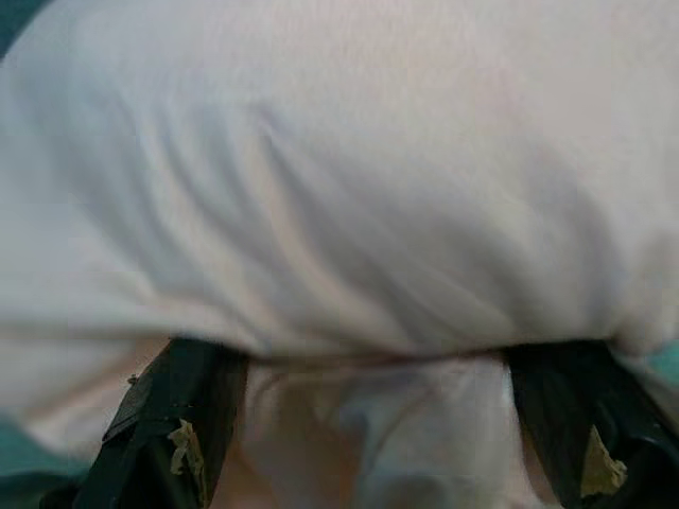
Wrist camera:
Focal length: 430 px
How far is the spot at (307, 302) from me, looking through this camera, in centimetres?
Roughly 7 centimetres.
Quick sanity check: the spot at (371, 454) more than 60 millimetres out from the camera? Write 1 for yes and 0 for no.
1
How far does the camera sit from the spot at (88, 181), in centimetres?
Roughly 7 centimetres.
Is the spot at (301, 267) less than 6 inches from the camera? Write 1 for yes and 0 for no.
1
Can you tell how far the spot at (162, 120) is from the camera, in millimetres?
Roughly 68 millimetres.
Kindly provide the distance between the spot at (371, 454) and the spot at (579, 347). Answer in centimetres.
Roughly 5 centimetres.
